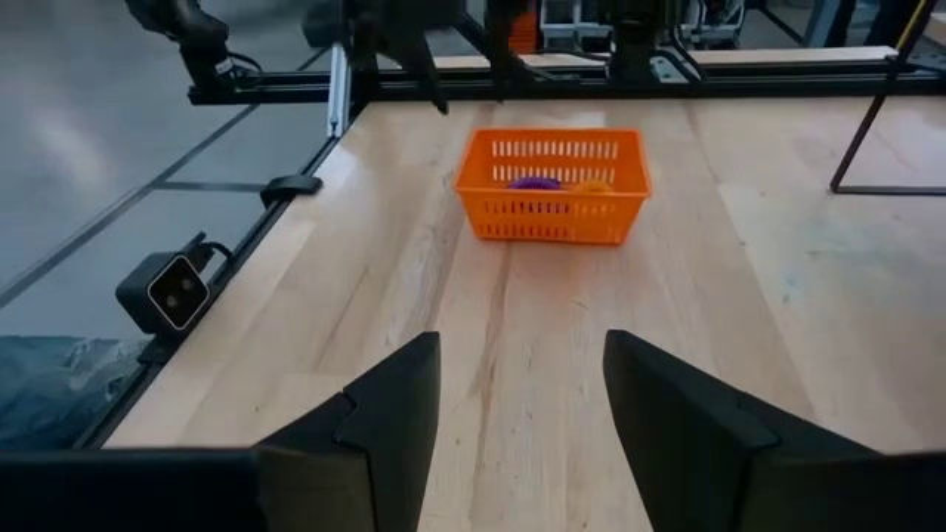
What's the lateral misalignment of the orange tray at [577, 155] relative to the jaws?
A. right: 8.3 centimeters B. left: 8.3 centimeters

A

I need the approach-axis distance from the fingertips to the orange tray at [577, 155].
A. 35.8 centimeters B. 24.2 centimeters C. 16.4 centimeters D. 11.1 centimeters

A

